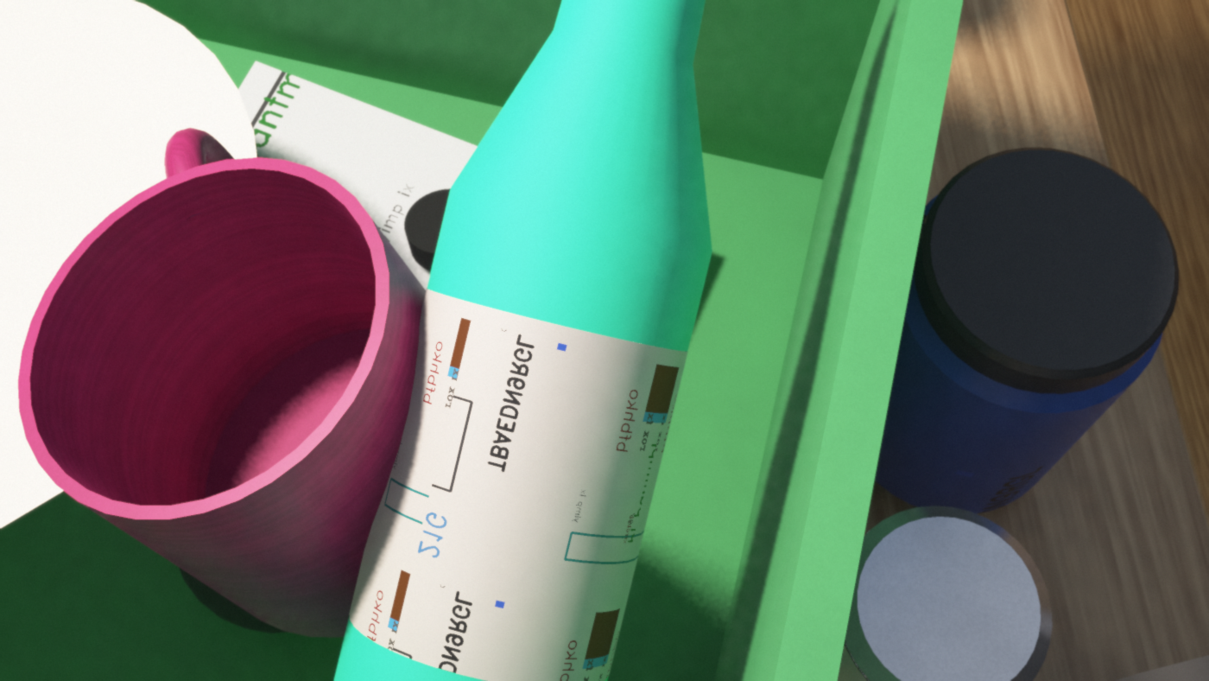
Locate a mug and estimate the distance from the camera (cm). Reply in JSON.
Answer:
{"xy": [231, 378], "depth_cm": 40.1}

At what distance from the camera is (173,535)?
1.022 ft

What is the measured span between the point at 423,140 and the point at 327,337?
0.154 m

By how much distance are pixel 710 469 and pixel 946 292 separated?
0.445ft

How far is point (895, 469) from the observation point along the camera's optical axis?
1.623 feet

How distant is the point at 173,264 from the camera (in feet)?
1.192

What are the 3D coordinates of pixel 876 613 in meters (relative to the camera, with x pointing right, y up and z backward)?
(0.067, -0.067, -0.367)

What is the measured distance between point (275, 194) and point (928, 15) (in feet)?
0.504

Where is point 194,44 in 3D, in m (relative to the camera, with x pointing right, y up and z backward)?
(-0.123, 0.089, -0.451)

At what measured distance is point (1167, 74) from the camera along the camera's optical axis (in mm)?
1387

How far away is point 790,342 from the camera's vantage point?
20.24 inches

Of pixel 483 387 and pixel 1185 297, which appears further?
pixel 1185 297

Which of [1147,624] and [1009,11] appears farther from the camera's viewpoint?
[1009,11]

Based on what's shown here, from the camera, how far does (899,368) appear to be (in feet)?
1.461

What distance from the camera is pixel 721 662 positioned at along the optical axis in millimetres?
472

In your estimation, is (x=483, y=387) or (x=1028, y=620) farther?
(x=1028, y=620)

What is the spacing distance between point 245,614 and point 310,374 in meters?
0.090

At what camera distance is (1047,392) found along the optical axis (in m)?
0.411
